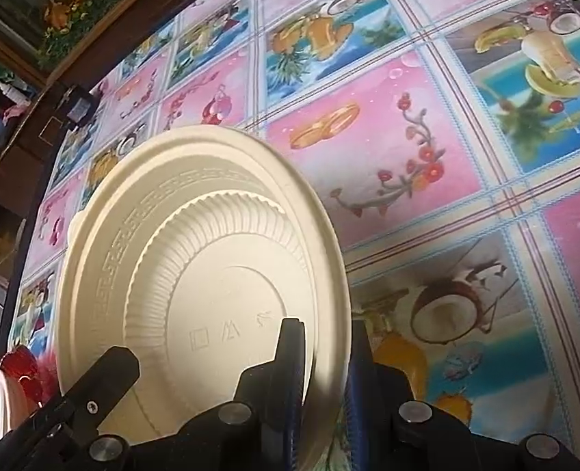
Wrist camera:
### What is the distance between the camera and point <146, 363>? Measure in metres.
Looks like 0.182 m.

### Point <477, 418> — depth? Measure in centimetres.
It's 14.7 cm away.

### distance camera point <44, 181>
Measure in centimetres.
It's 64.4 cm away.

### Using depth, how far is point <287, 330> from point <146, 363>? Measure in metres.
Somewhere around 0.104 m.

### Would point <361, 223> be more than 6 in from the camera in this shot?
yes

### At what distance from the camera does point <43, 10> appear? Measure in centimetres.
Around 117.9 cm.

